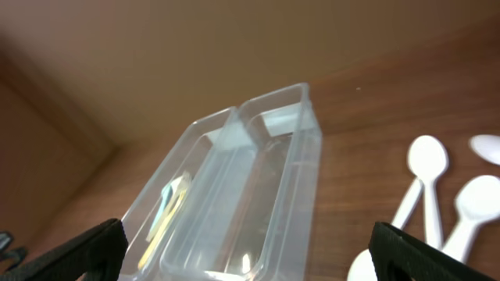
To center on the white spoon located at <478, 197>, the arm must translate right.
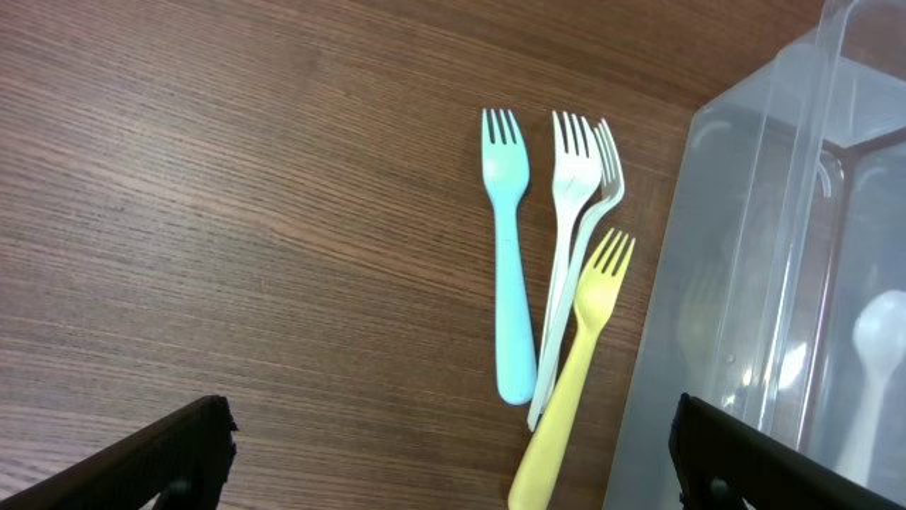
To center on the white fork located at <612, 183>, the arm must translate right.
